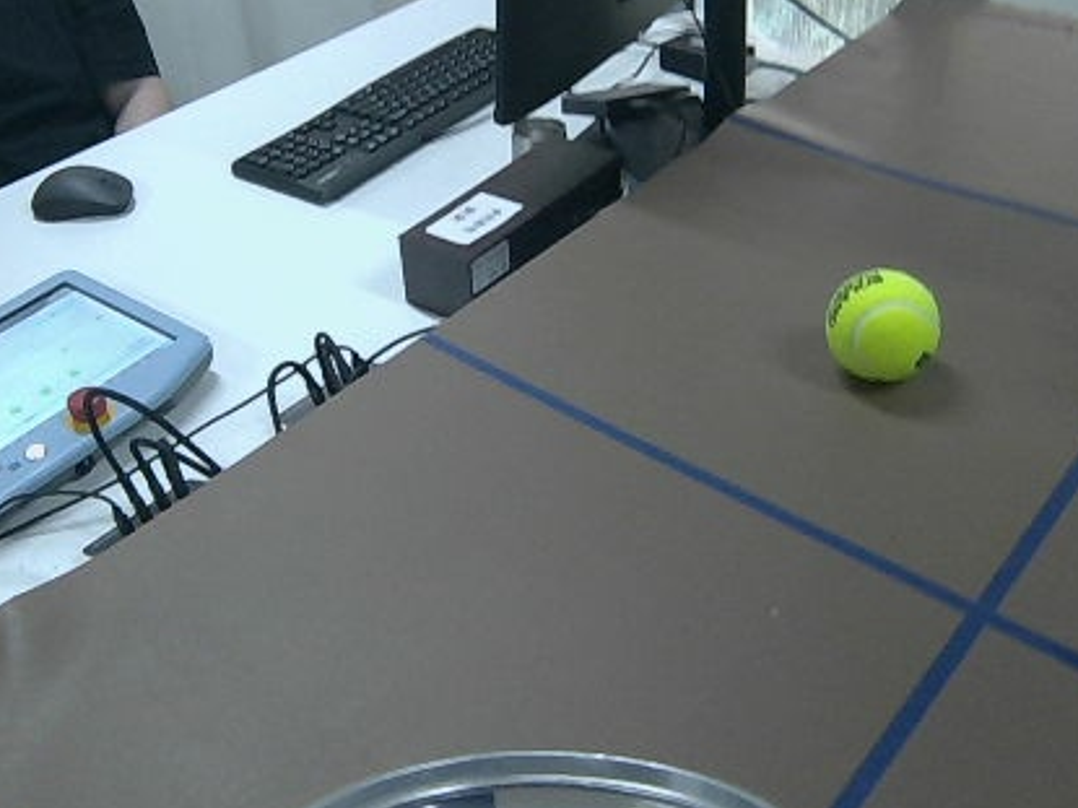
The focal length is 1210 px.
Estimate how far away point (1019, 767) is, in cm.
53.4
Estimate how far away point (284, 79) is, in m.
1.541
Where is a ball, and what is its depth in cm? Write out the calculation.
Pixel: (884, 313)
Endpoints: (883, 268), (883, 380)
Span in the image = 380 - 268 = 112 px
True span ≈ 6.9 cm
Distance = focal length × true span / span in the image = 1210 × 6.9 / 112 = 74.5 cm
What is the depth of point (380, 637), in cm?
62.7
